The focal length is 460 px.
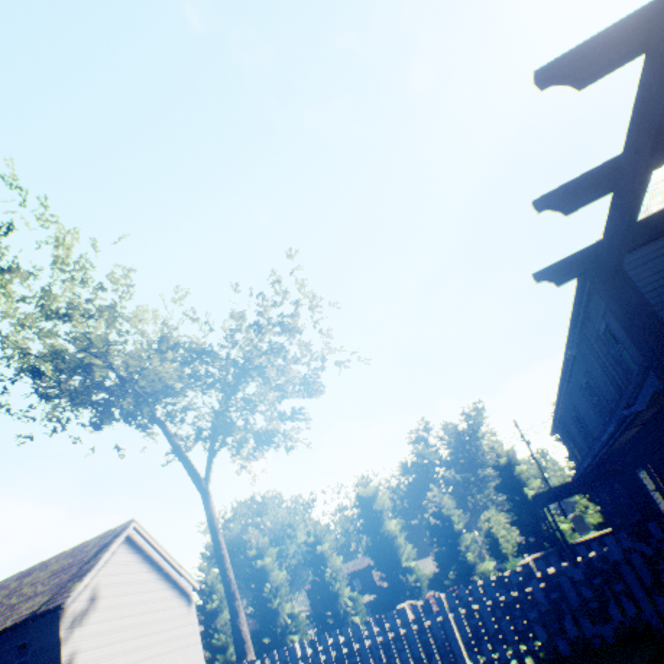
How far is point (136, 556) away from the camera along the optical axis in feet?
88.5

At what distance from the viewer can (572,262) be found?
324 centimetres

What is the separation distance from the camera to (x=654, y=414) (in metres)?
12.2

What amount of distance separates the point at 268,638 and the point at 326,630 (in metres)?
4.79

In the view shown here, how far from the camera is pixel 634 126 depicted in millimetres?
2119

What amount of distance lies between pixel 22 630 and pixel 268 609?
19177 mm

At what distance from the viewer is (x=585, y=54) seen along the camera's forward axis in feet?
6.28

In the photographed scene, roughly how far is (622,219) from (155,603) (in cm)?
3183

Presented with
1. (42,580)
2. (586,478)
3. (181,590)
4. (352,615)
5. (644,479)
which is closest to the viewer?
(644,479)

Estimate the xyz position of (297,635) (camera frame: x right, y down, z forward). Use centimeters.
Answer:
(-272, 2379, 3363)

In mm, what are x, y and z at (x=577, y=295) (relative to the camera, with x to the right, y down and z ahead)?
(6534, -866, 12572)

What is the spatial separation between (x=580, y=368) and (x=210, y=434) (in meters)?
15.7

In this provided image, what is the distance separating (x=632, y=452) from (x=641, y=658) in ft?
38.8

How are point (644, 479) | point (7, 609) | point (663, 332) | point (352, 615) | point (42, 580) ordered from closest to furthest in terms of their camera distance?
point (663, 332), point (644, 479), point (7, 609), point (42, 580), point (352, 615)

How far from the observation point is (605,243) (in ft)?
9.40

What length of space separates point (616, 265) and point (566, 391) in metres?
19.9

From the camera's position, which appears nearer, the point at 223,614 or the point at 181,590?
the point at 181,590

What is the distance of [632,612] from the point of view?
5.98 meters

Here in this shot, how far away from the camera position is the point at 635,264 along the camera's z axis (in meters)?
10.9

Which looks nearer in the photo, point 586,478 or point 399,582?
point 586,478

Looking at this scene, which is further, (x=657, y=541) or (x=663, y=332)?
(x=657, y=541)

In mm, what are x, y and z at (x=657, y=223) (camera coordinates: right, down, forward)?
(2117, -680, 3136)

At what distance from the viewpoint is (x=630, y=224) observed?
2.54m
